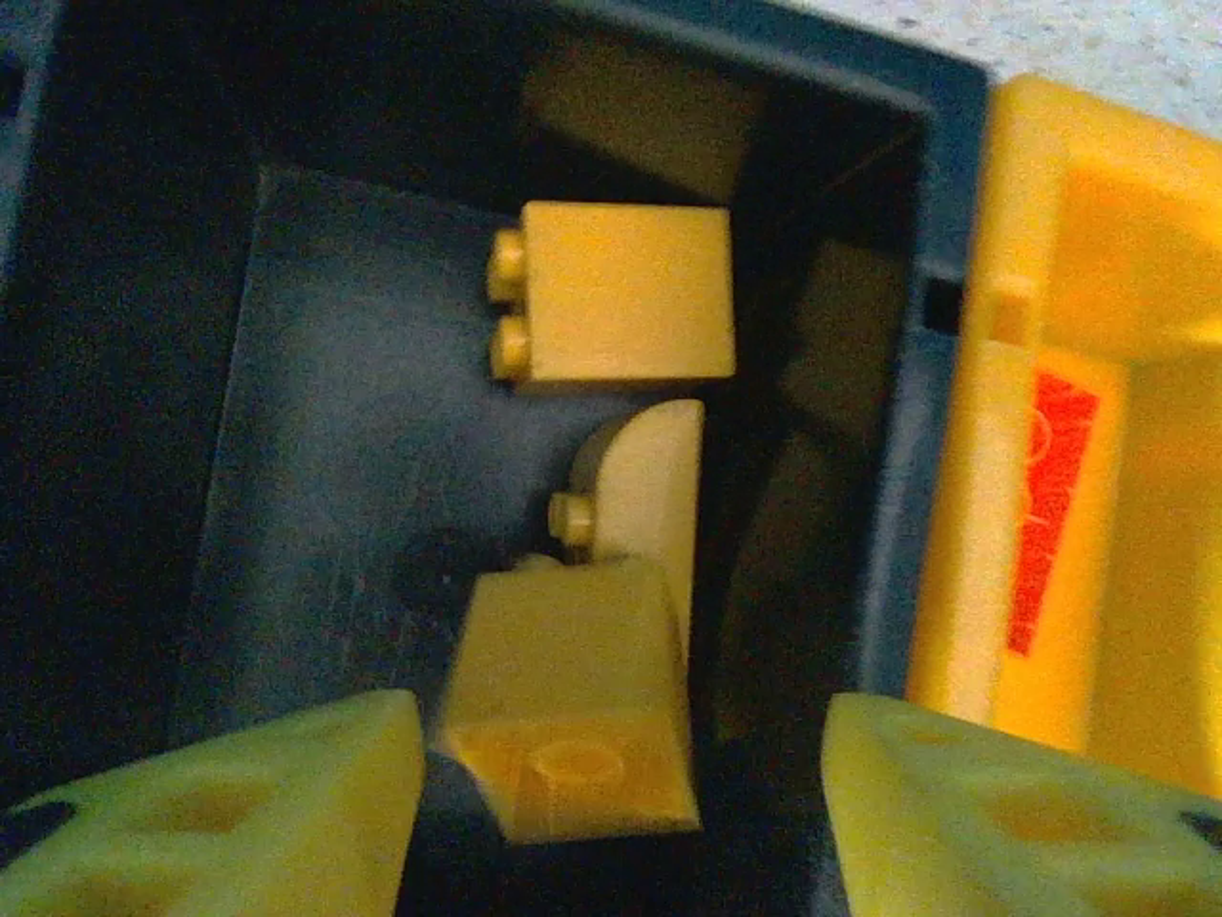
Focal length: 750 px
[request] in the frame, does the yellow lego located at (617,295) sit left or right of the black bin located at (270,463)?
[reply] right
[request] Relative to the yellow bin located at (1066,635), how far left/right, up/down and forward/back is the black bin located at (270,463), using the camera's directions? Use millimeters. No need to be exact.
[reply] left: 188, up: 45 and back: 42
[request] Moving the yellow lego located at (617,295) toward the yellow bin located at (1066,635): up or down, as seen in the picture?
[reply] down
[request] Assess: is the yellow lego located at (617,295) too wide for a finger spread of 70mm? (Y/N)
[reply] N
